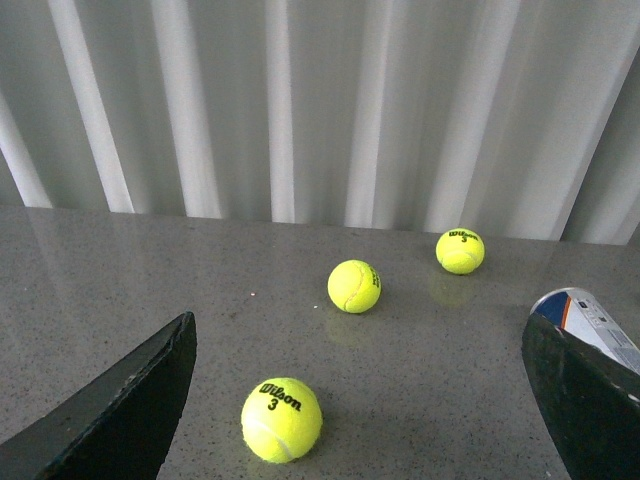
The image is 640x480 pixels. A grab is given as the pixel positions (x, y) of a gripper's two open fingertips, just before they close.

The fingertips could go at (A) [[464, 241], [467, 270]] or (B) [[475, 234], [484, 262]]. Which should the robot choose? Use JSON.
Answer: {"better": "A", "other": "slips"}

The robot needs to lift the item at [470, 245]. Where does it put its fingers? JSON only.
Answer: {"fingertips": [[429, 246], [490, 261]]}

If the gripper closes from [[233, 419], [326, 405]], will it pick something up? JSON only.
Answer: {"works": true}

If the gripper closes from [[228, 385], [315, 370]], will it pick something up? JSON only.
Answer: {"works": false, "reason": "misses"}

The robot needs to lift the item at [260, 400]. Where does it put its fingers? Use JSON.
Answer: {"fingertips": [[229, 423], [333, 421]]}

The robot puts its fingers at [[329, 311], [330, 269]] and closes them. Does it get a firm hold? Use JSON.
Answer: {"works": false, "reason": "slips"}

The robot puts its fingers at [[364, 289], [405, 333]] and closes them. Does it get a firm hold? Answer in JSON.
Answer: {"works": false, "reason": "finger_hits_object"}

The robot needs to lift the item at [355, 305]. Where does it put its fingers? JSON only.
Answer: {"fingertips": [[324, 278], [382, 301]]}

